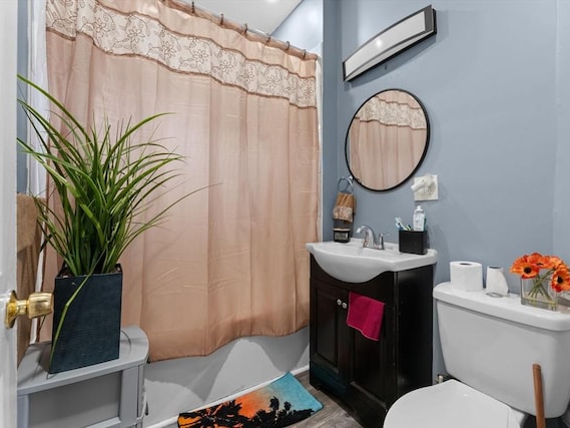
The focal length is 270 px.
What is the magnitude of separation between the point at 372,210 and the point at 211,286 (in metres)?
1.02

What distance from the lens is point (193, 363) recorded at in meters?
1.48

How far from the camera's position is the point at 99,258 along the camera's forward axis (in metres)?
0.87

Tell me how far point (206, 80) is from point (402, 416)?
1.67 m

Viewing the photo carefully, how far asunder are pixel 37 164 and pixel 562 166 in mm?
1921

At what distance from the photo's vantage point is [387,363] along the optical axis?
1186mm

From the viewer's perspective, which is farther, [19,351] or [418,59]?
[418,59]

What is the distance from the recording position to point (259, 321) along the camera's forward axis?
1634 mm

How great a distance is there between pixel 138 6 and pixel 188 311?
1457 mm

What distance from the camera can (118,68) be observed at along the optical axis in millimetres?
1258

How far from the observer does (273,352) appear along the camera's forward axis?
173 centimetres

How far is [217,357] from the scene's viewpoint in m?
1.55

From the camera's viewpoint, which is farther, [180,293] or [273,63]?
[273,63]

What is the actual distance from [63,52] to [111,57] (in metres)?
0.17

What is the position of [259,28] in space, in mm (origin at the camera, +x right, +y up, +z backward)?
(-203, 1552, -2300)

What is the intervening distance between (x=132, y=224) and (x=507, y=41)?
5.71ft

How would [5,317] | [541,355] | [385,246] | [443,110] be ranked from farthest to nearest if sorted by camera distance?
[385,246] → [443,110] → [541,355] → [5,317]

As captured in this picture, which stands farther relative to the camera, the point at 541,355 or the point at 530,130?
the point at 530,130

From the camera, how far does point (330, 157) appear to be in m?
1.89

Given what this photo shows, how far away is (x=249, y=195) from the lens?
161cm

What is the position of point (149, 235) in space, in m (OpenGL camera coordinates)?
(-0.63, -0.10, -1.32)

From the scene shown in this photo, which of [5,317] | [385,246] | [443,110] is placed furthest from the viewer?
[385,246]

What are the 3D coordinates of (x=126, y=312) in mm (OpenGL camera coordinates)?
(-707, -442, -1264)
